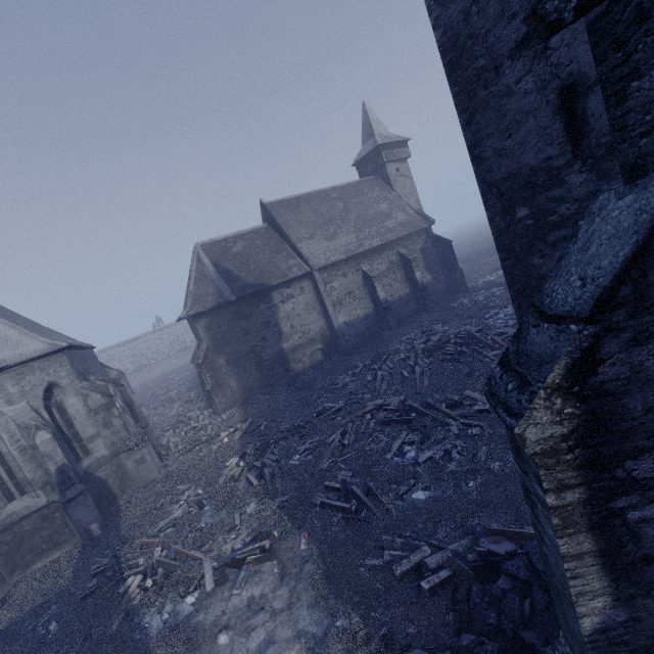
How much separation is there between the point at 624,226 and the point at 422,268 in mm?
28428

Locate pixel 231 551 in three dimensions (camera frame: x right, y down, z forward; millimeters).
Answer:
(-2735, 6420, 9359)

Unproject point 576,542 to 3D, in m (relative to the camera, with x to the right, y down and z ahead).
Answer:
(1.73, 1.49, 2.26)

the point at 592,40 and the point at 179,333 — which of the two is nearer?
the point at 592,40

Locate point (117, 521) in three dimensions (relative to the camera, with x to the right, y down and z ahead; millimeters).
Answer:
(-8228, 7627, 12812)

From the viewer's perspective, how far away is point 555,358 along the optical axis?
2.04 m

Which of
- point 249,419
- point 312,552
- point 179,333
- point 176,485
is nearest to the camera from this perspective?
point 312,552

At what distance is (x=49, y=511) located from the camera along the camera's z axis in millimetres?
12469

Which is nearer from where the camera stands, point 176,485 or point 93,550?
point 93,550

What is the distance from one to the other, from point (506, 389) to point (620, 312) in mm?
853

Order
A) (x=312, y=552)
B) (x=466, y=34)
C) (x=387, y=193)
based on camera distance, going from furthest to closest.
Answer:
(x=387, y=193) > (x=312, y=552) > (x=466, y=34)

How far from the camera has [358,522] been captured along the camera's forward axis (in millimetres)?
8047

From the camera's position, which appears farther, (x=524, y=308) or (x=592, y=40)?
(x=524, y=308)

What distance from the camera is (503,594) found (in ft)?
16.8

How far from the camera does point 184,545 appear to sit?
33.1 ft

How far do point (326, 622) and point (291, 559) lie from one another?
207cm

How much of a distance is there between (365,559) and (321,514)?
2.39m

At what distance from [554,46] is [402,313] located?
2417cm

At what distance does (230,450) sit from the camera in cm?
1517

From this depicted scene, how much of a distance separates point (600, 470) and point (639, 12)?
2.67 m

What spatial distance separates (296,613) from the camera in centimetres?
690

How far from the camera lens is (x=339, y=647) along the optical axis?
5.71 m

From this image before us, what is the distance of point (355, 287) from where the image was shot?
25.5 metres
